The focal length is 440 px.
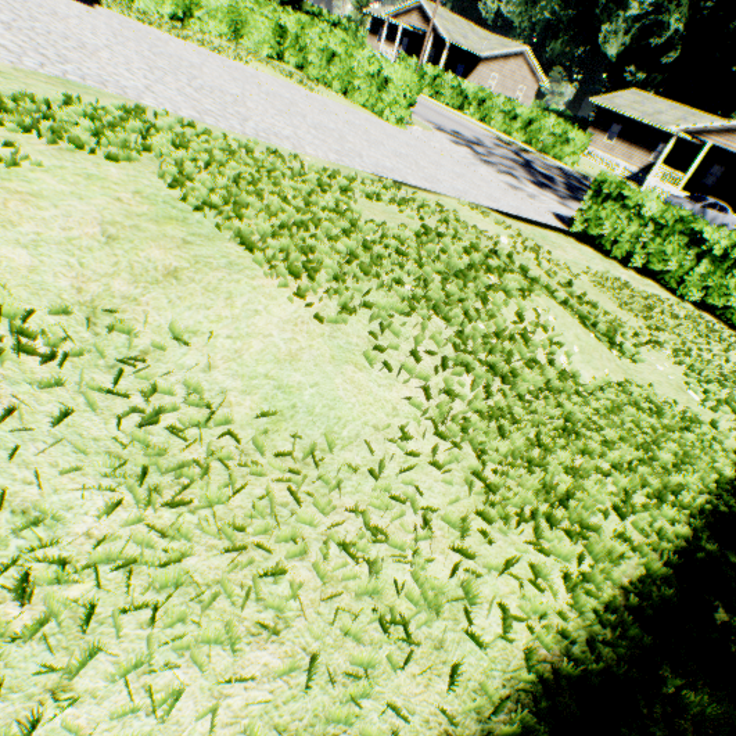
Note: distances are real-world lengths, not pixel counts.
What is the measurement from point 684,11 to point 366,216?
61803 millimetres

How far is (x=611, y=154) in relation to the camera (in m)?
41.2

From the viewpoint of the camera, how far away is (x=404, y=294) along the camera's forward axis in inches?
126

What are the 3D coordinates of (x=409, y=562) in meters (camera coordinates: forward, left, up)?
(1.92, -0.19, -0.86)

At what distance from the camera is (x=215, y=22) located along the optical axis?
22.1 meters

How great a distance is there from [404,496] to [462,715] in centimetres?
94

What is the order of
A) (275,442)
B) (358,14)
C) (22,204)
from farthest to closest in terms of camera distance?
(358,14) > (22,204) > (275,442)

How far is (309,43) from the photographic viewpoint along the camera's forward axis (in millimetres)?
23558

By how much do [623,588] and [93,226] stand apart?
3.45 metres

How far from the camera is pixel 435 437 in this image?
8.72 feet

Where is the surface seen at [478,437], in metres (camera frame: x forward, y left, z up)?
(2.64, -0.68, -0.43)

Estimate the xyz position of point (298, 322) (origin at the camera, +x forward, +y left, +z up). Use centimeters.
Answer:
(261, 39, 26)

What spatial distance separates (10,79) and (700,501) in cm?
692

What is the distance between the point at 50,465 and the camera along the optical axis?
1730 millimetres

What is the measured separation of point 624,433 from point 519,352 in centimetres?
106

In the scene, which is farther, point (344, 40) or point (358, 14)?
point (358, 14)

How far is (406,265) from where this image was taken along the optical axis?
3.67m

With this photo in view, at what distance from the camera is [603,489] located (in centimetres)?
268

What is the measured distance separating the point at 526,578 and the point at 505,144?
32.2 m

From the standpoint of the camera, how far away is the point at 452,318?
321cm

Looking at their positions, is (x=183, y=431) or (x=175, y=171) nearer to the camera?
(x=183, y=431)

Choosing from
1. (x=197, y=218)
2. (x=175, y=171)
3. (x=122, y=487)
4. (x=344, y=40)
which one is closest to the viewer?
(x=122, y=487)

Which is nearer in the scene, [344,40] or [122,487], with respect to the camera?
[122,487]
